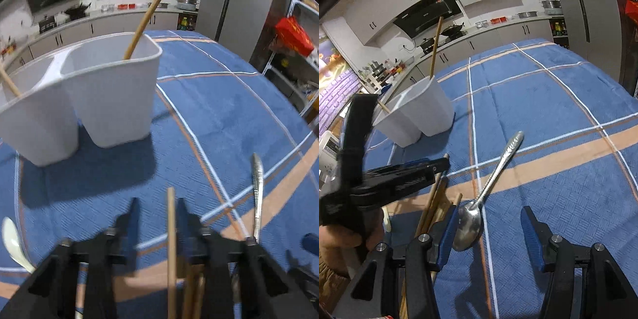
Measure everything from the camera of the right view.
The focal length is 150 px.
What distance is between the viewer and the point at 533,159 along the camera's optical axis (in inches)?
6.84

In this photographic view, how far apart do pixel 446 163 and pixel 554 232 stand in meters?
0.166

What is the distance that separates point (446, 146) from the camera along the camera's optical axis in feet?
0.831

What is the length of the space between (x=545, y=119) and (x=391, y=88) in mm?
1530

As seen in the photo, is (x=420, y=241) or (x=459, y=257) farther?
(x=459, y=257)

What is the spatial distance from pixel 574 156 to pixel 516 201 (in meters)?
0.087

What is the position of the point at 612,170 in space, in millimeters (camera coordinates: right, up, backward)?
(151, -10, -120)

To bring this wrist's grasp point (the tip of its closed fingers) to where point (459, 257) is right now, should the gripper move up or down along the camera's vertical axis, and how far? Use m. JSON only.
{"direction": "down", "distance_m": 0.065}

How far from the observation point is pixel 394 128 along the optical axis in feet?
0.855

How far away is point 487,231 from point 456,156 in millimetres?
122

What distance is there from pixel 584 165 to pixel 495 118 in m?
0.155

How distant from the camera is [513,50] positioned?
16.23 inches

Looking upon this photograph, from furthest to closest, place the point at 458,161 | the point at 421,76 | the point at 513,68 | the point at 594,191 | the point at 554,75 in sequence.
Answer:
the point at 421,76, the point at 513,68, the point at 554,75, the point at 458,161, the point at 594,191

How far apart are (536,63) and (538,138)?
9.91 inches

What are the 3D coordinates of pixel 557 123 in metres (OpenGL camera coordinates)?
(0.110, 0.053, -0.187)

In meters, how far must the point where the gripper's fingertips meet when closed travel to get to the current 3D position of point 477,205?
0.039

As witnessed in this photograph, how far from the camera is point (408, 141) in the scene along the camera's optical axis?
0.297 metres

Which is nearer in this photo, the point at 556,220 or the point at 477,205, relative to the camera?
the point at 556,220

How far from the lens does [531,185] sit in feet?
0.517

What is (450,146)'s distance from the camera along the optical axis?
0.247 metres

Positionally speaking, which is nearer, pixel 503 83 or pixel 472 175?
pixel 472 175

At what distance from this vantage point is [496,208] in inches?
6.31

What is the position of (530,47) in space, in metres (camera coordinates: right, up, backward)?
(0.166, 0.391, -0.389)

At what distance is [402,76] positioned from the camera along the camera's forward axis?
138.2cm

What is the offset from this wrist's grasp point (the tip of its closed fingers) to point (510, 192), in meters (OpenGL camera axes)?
(0.026, 0.008, -0.038)

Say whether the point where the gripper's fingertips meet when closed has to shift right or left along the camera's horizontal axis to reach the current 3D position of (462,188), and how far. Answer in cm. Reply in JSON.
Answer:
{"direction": "left", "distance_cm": 3.2}

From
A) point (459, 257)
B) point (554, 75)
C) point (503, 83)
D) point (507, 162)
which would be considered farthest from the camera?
point (503, 83)
